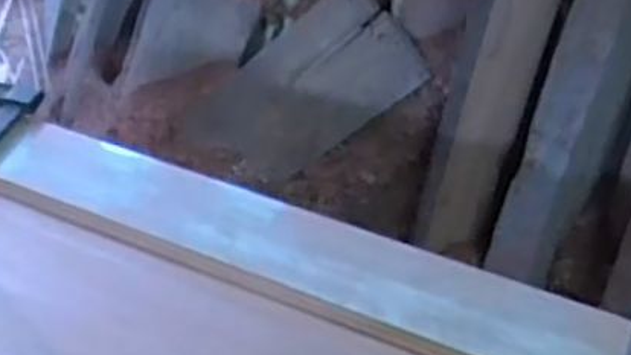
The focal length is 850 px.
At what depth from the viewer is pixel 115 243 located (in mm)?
877

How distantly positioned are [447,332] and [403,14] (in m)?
0.639

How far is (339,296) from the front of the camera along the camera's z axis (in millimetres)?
815

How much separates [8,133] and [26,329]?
0.273m

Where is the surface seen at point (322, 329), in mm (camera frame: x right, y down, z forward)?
(6, 142, 796)

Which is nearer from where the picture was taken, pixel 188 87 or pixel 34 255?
pixel 34 255

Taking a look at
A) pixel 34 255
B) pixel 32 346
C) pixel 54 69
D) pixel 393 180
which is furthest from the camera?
pixel 54 69

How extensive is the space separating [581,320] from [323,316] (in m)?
0.237

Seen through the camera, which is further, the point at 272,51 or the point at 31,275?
the point at 272,51

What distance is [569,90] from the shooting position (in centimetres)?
113.8

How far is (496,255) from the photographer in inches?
50.52

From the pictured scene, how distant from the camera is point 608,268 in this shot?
1.224m

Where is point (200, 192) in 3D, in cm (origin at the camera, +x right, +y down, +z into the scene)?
(-12.4, 1.6, 91.1)

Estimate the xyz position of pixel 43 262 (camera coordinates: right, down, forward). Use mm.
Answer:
(-279, 88, 860)

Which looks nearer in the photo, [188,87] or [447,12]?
[447,12]

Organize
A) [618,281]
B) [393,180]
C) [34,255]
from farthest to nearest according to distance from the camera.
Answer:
[393,180], [618,281], [34,255]

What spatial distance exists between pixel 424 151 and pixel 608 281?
324 mm

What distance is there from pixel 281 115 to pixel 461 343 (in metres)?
0.672

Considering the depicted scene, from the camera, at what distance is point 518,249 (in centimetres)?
125.9

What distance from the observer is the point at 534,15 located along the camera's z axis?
46.52 inches

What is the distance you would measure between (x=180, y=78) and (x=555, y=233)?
2.098 ft

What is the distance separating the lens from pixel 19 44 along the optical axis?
200.0cm

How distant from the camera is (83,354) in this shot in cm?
78.4
